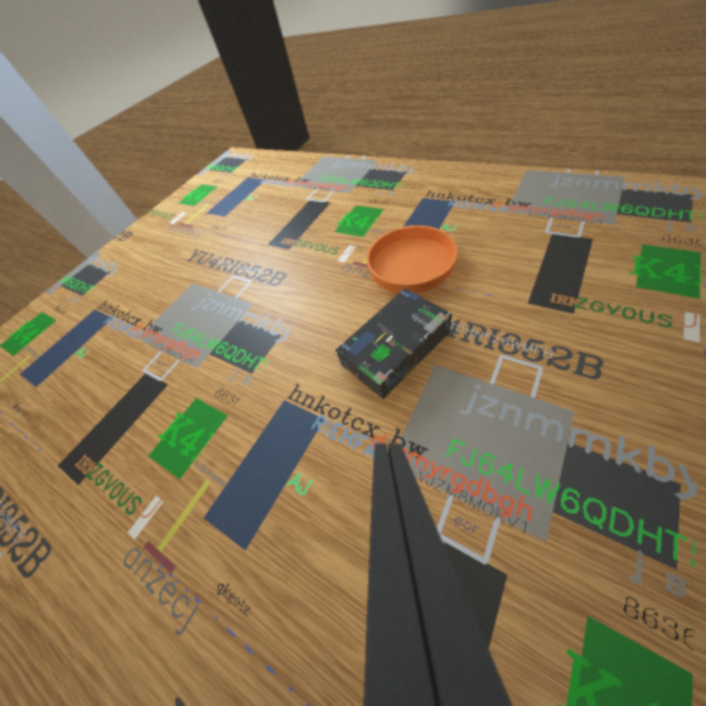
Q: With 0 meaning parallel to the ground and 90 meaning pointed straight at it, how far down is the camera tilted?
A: 54°.
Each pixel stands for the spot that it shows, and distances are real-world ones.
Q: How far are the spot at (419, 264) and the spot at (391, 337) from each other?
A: 129 millimeters.
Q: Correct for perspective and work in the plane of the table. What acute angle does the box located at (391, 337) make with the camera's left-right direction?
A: 44°.
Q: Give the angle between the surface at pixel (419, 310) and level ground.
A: 0°.
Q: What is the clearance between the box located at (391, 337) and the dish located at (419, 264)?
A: 16 millimeters.
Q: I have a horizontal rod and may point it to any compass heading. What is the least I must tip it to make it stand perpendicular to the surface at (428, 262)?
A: 90°.
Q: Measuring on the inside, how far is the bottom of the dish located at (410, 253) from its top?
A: 14 millimeters.
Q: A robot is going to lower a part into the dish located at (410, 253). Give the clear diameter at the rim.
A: 95 millimeters.
